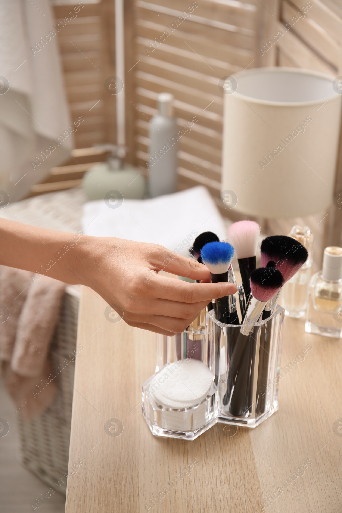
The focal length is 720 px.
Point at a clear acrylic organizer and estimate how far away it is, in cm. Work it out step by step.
Position in the image: (247, 369)
Opposite edges: (244, 425), (254, 325)
Span in pixels = √((254 - 244)² + (425 - 325)²) = 100 px
Physical span ≈ 9.4 cm
Distance = focal length · physical span / span in pixels = 720 · 9.4 / 100 = 67.7 cm
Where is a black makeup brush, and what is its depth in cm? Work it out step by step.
Position in the image: (287, 266)
Opposite edges: (257, 413), (286, 236)
Span in pixels = √((286 - 257)² + (413 - 236)²) = 179 px
Physical span ≈ 16.1 cm
Distance = focal length · physical span / span in pixels = 720 · 16.1 / 179 = 64.8 cm
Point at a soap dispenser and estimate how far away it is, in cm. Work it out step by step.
Position in the image: (163, 148)
Opposite edges: (160, 195), (165, 93)
Span in pixels = √((165 - 160)² + (195 - 93)²) = 102 px
Physical span ≈ 18.3 cm
Distance = focal length · physical span / span in pixels = 720 · 18.3 / 102 = 129.2 cm
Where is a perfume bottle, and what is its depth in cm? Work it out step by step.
Position in the image: (300, 279)
Opposite edges: (294, 316), (305, 227)
Span in pixels = √((305 - 294)² + (316 - 227)²) = 90 px
Physical span ≈ 10.4 cm
Distance = focal length · physical span / span in pixels = 720 · 10.4 / 90 = 83.2 cm
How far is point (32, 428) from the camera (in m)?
1.15
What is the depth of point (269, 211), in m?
0.98
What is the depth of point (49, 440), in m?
1.13
